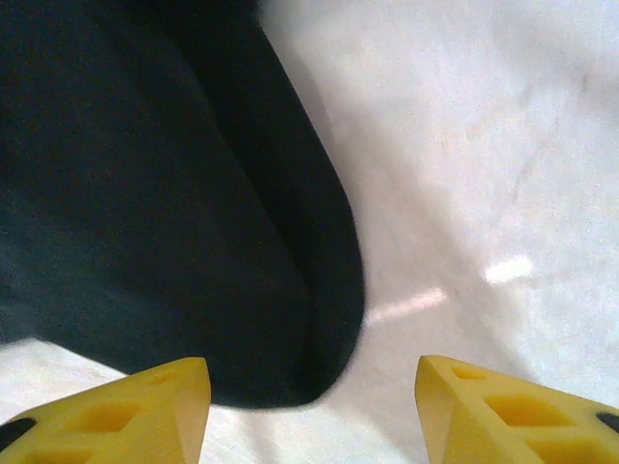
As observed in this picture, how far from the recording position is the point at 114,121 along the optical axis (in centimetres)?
12.9

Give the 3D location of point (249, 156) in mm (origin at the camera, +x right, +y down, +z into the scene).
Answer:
(-22, -30, 148)

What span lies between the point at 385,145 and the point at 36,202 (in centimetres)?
12.6

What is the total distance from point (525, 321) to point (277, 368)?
0.102 metres

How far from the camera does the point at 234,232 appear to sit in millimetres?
147

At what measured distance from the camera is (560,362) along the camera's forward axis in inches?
5.88

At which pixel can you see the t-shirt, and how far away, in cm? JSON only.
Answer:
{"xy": [175, 222], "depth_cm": 14.0}

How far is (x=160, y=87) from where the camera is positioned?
0.441 ft

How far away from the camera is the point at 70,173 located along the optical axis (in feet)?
0.425

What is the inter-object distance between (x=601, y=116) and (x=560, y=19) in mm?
35

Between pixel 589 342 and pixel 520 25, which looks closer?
pixel 520 25

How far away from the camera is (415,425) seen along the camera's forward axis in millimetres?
169

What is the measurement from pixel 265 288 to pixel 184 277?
0.104 ft

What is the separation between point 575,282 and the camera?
141 millimetres

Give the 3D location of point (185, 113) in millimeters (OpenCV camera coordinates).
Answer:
(-44, -44, 139)

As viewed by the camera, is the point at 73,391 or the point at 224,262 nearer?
the point at 224,262

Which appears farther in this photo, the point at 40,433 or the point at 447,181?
the point at 447,181

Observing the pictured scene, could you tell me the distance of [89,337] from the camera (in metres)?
0.161
